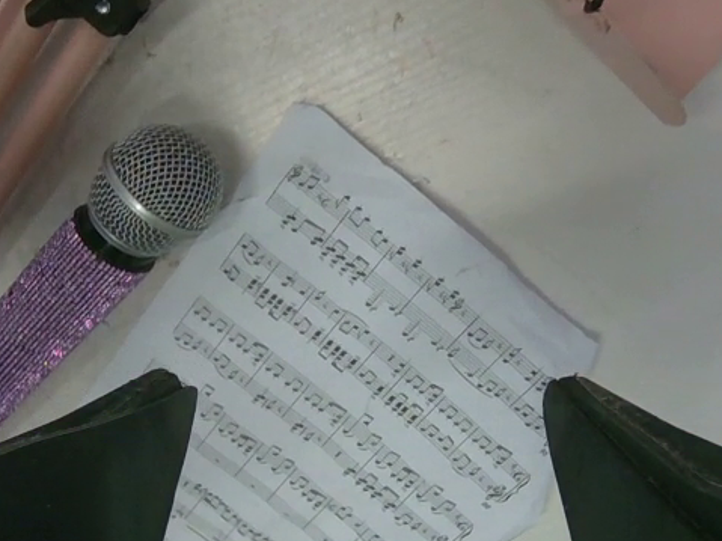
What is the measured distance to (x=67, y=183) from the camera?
31.6 centimetres

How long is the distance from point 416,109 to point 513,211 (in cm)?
6.0

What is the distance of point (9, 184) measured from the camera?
0.296 metres

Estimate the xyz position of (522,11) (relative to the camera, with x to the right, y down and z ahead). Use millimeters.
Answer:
(65, -103, 263)

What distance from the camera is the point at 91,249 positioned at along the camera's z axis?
0.273m

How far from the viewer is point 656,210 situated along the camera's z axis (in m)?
0.271

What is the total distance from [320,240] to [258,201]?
33 millimetres

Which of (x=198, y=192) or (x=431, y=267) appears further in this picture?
(x=431, y=267)

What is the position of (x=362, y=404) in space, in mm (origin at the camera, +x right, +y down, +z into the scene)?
(1, 65, 314)

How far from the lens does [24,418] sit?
352mm

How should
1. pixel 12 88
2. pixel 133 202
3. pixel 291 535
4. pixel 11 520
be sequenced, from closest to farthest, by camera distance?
pixel 11 520, pixel 133 202, pixel 12 88, pixel 291 535

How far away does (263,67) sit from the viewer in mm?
287

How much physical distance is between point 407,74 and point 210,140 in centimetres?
9.3

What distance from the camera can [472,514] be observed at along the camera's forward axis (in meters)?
0.312

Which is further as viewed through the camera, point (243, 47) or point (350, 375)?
point (350, 375)

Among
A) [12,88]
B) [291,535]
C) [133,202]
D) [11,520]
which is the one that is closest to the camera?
[11,520]

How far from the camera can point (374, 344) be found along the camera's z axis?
1.003ft

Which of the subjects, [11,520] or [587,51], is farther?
[587,51]

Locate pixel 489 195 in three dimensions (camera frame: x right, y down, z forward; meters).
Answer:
(0.055, -0.032, 0.282)

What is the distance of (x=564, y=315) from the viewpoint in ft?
0.943

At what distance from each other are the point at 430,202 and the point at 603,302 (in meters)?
0.088

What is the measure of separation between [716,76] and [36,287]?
29.4 centimetres

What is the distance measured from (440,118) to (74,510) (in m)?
0.223
